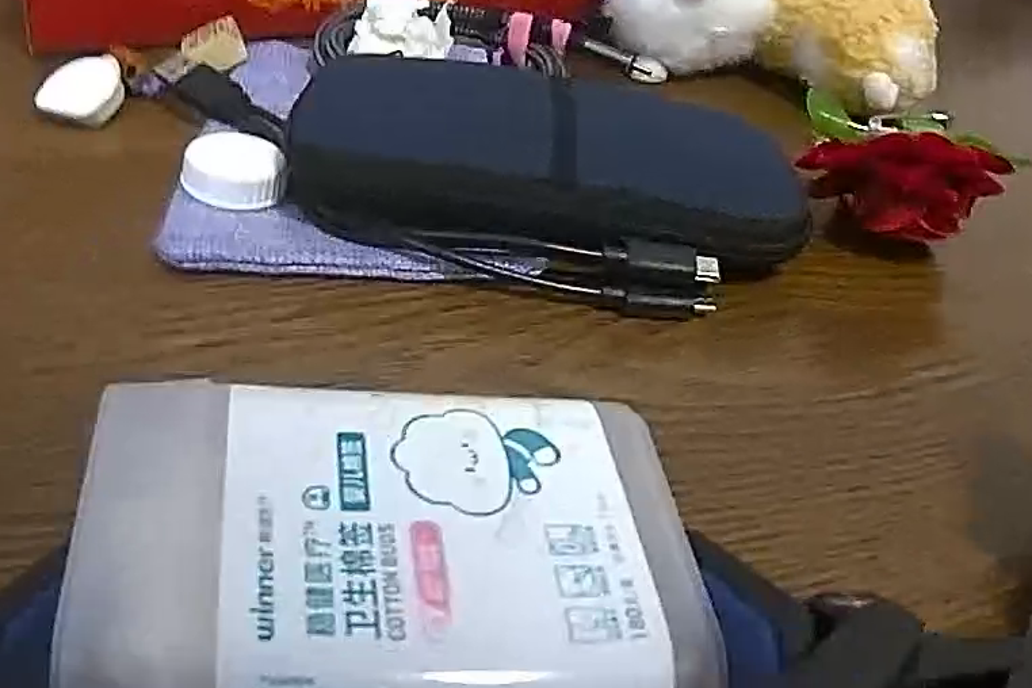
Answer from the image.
(1) If this photo were converted to a disparity image with closer points shown lighter, which would be darker, the dark blue pouch or the plush toy?
Solution: the plush toy
(2) Interpolating halfway from the plush toy toward the dark blue pouch, is the new point to the right or left of where you started?
Solution: left
(3) If the white plug and the plush toy swapped places, which way would the plush toy have to move across the image, left or right?
Solution: left
(4) Where would the white plug land, bottom or top, once the image is given a quarter-turn counterclockwise?
Solution: bottom
(5) Was the camera aimed too far left to have the purple cloth at x=253, y=236 centred?
Solution: no
(6) If the items were numbered upward starting from the bottom of the picture, which of the dark blue pouch or the plush toy gets the smaller number?
Solution: the dark blue pouch
